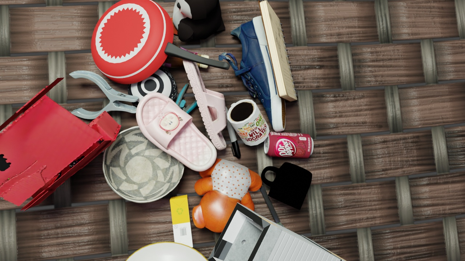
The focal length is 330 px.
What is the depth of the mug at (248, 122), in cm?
81.8
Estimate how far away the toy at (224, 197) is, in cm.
80.5
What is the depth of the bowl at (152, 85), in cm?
81.0
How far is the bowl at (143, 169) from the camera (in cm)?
77.8
